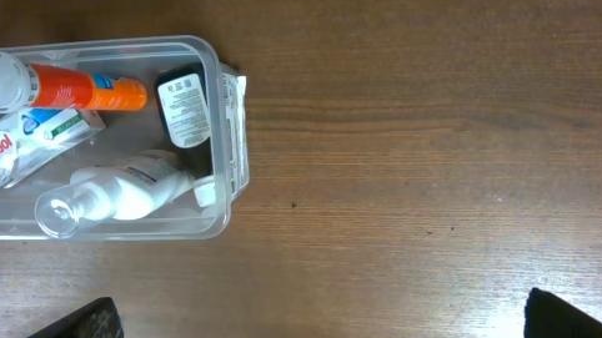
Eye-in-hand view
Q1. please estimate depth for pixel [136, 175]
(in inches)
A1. 11.3 in

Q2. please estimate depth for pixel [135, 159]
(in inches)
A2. 12.8 in

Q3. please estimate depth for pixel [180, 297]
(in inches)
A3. 15.5 in

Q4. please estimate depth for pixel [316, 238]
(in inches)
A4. 14.3 in

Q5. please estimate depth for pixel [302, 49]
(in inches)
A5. 13.4 in

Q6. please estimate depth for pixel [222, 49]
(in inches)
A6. 13.8 in

